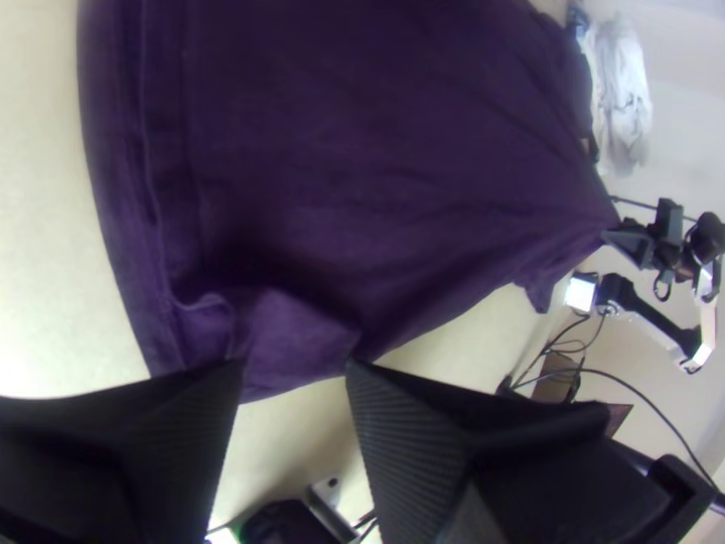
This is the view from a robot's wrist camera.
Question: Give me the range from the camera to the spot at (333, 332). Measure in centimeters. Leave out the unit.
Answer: 17.0

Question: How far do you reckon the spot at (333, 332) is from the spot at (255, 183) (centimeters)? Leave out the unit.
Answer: 8.1

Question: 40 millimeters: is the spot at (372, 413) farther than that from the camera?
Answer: Yes

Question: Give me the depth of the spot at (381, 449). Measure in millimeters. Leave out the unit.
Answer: 81

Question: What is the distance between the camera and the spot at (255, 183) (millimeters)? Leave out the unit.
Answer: 132

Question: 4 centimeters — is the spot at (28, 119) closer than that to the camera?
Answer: No

